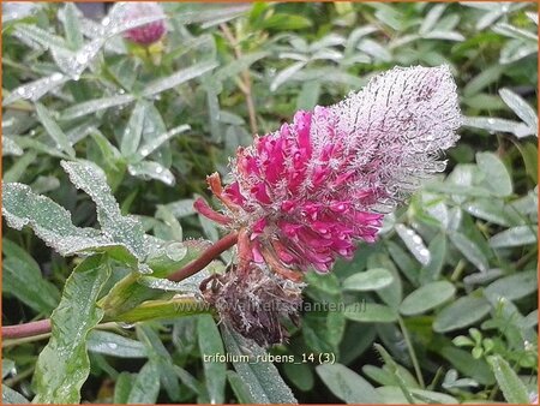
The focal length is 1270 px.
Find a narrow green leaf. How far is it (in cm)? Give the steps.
Position in the image: (107, 207)
Opposite edges: (67, 161), (144, 256)
Size in the image = sqrt((144 - 67)^2 + (256 - 161)^2) = 122 px
Actual size ≈ 2.9 cm
Distance = focal length * actual size / size in the image = 1270 * 2.9 / 122 = 30.2 cm
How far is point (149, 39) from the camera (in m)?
0.438
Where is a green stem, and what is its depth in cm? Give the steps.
Position in the image: (412, 352)
Opposite edges: (399, 316), (423, 388)
Size in the image = sqrt((423 - 399)^2 + (388 - 316)^2) = 76 px
Actual size ≈ 2.4 cm
Distance = focal length * actual size / size in the image = 1270 * 2.4 / 76 = 40.1 cm
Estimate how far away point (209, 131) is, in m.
0.431
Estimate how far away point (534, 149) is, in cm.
41.3
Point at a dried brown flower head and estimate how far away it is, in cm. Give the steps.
Position in the image: (255, 302)
Opposite edges: (203, 281), (298, 320)
Size in the image = sqrt((298 - 203)^2 + (320 - 281)^2) = 103 px
Actual size ≈ 2.5 cm
Distance = focal length * actual size / size in the image = 1270 * 2.5 / 103 = 30.8 cm
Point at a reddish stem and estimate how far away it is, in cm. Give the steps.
Position in the image: (204, 258)
Opposite edges: (169, 280), (237, 234)
Size in the image = sqrt((237 - 169)^2 + (280 - 234)^2) = 82 px
Actual size ≈ 1.9 cm
Distance = focal length * actual size / size in the image = 1270 * 1.9 / 82 = 29.4 cm
